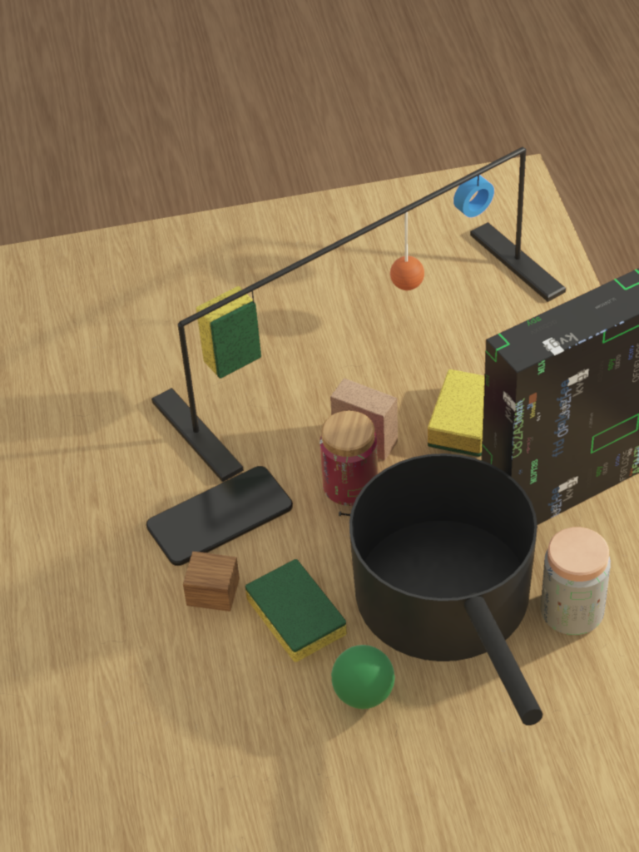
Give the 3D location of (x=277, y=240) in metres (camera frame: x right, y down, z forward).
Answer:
(-0.056, -0.249, 2.357)

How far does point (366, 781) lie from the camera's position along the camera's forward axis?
1.805 metres

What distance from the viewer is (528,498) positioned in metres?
1.895

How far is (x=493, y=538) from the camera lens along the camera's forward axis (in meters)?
2.001

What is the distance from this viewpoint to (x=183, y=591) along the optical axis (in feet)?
6.481

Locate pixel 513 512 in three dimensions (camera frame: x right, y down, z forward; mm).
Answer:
(214, 95, 1942)

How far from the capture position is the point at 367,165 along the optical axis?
12.722 feet

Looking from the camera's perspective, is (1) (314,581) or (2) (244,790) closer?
(2) (244,790)

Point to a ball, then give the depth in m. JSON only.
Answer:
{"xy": [363, 676], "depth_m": 1.817}

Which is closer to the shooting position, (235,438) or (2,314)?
(235,438)

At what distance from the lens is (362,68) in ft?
13.488

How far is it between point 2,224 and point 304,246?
63.53 inches

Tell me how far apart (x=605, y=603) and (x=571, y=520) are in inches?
5.60

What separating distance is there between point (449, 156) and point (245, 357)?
6.259 feet

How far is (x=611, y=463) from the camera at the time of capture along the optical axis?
201.2 cm

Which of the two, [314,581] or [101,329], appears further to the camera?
[101,329]

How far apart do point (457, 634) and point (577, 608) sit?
5.16 inches

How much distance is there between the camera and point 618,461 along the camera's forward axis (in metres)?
2.017
